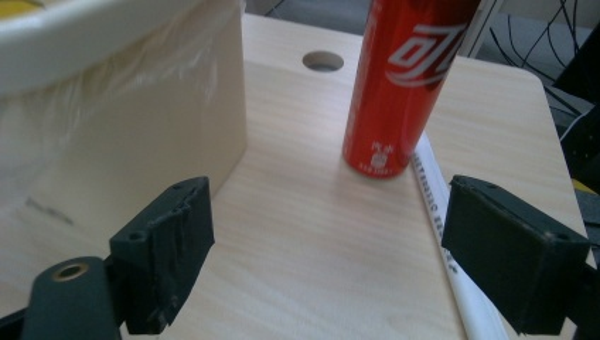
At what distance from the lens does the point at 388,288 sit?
19.4cm

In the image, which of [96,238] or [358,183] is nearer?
[96,238]

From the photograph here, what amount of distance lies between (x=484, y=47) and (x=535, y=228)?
199.1 centimetres

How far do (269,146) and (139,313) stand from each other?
21.0 cm

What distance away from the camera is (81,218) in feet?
0.53

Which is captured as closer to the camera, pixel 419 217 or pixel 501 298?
pixel 501 298

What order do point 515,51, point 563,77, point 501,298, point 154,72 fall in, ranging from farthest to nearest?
point 515,51, point 563,77, point 154,72, point 501,298

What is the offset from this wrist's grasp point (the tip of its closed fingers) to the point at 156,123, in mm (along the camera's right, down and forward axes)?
(-78, -29, 35)

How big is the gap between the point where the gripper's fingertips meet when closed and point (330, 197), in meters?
0.13

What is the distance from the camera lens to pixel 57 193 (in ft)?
0.46

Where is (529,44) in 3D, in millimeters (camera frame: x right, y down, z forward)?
(1312, -713, 1738)

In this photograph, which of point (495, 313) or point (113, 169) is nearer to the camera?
point (113, 169)

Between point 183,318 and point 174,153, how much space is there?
0.314ft

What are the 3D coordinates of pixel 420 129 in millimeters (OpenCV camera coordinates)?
(86, -28, 218)

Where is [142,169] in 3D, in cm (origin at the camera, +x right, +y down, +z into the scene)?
(-7.9, 0.0, 15.3)

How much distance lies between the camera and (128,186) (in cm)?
15.1

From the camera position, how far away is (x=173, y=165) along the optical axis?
0.568 ft

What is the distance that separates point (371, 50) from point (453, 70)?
241 millimetres

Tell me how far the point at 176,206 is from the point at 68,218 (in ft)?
0.42

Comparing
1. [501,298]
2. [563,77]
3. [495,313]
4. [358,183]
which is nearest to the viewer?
[501,298]

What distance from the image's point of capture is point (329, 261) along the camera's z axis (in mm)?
205

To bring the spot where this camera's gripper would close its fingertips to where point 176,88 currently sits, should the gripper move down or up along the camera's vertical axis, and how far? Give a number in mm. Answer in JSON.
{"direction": "up", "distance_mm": 46}

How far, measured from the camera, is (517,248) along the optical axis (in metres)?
0.07

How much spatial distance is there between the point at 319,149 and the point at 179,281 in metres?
0.21

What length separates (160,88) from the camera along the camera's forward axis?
139 mm

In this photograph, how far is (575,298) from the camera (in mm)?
65

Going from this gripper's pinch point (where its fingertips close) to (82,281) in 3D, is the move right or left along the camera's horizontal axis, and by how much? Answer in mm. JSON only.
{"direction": "left", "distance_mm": 48}
